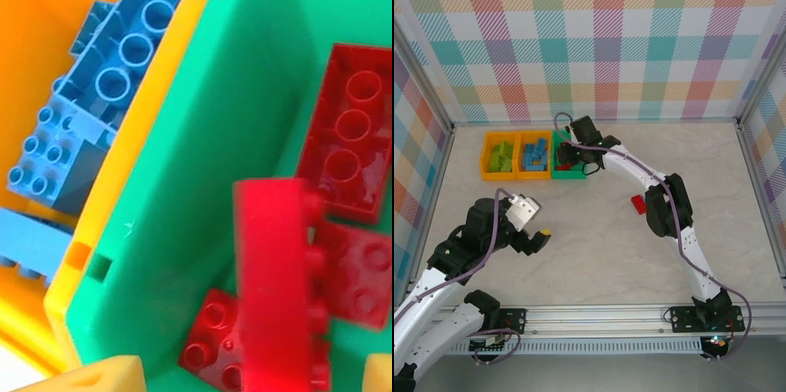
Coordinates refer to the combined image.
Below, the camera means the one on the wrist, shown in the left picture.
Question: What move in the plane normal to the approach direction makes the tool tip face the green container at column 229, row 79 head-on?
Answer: left: 7 millimetres, up: 46 millimetres

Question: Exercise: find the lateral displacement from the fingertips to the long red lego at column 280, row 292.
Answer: right: 8 millimetres

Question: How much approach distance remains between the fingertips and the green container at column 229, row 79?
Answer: 75 millimetres

